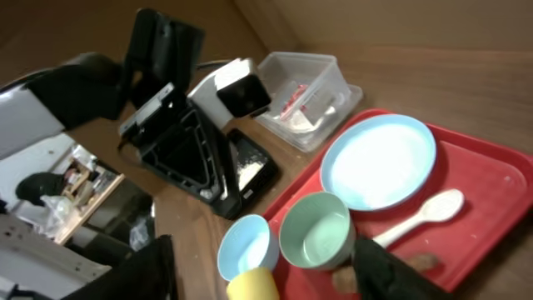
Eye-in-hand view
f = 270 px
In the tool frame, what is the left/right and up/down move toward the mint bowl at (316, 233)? 0.083m right and 0.230m down.
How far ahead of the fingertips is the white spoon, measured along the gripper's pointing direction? 0.204m.
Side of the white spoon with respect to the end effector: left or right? Right.
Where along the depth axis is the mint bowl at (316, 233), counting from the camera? 0.431m.
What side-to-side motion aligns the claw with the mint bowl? 0.083m right.
